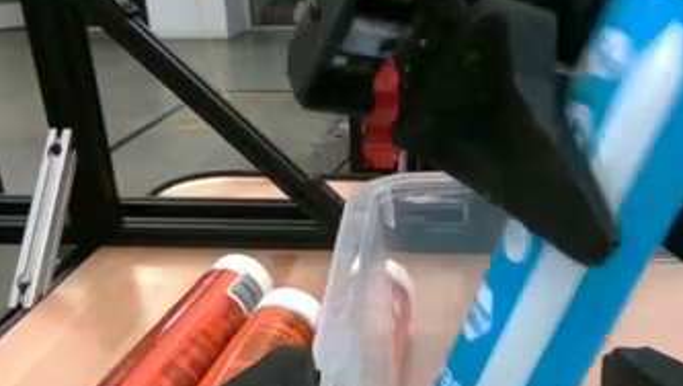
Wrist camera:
### How far does the camera sit from pixel (462, 165)? A rough figure will do.
192 millimeters

### How far away does pixel (210, 302) sit from the point where this was shot? A rough figure will do.
409 millimeters

### With pixel (320, 52) as zero, what's the depth of pixel (87, 269)? A rough figure will do.
364 millimeters

### Give me the direct distance from pixel (511, 37) to pixel (462, 165). A rough figure will do.
39 millimeters

### Less than 400 millimeters from the camera: is that where pixel (511, 37) is?
yes

### Give me the range from the camera to pixel (345, 356). A rough figure will do.
176 millimeters

### At what distance from the camera does pixel (636, 23) appear? A rough figure will do.
152 millimeters

